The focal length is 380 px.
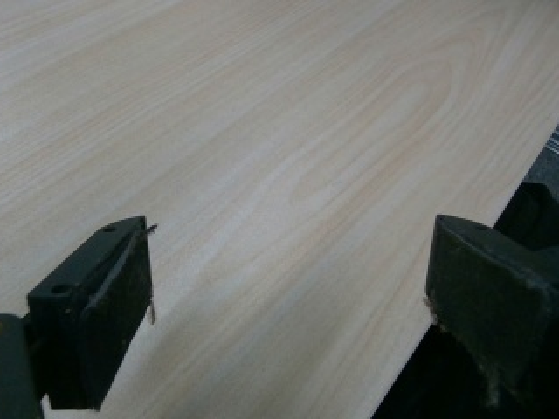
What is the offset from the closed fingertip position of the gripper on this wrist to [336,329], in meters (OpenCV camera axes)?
(0.015, 0.033, 0.014)

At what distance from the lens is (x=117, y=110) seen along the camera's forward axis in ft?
0.52

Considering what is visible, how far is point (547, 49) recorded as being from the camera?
0.23 meters

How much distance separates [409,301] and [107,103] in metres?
0.15

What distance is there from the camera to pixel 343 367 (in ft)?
0.40

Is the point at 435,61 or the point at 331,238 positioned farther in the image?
the point at 435,61

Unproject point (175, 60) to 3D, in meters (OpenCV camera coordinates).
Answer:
(-0.050, -0.072, 0.181)

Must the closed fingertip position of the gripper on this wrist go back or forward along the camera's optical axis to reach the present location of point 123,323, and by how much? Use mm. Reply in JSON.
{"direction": "back", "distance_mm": 36}

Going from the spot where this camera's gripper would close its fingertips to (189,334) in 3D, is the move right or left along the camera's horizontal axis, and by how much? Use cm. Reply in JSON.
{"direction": "left", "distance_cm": 3.2}

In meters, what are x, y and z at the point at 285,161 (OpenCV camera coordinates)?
(0.002, -0.020, 0.160)

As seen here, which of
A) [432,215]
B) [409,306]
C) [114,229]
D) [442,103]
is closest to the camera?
[114,229]

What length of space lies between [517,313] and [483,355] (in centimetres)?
1.4

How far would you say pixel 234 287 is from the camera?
5.08 inches

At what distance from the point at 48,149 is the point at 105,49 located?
63 millimetres

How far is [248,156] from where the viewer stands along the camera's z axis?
6.23 inches

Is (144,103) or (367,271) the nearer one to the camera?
(367,271)

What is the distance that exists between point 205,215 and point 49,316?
3.25 inches

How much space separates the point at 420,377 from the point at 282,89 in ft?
0.44

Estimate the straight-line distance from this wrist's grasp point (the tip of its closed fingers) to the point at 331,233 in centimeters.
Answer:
3.6

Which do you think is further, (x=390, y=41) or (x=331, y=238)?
(x=390, y=41)

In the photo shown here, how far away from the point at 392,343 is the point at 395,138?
0.303 feet

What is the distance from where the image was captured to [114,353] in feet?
0.24

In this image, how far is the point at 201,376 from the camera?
0.11 meters

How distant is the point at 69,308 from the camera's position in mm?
60

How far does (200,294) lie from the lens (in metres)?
0.13

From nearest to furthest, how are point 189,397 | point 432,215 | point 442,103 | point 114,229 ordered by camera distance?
point 114,229, point 189,397, point 432,215, point 442,103

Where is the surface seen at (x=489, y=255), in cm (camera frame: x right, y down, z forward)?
(4.1, 0.9, 7.6)
